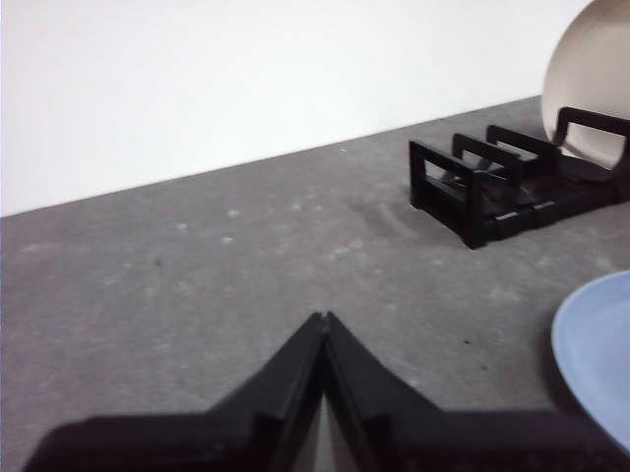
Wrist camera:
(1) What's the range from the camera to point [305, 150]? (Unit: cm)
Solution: Depth: 75.1 cm.
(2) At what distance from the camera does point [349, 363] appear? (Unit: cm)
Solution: Point [349, 363] sits about 9.7 cm away.
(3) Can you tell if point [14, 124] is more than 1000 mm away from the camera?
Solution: no
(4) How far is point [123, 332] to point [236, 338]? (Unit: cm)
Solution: Best guess: 10.4 cm.
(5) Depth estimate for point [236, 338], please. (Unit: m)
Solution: Its depth is about 0.351 m.
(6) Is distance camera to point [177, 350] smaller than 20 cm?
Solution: no
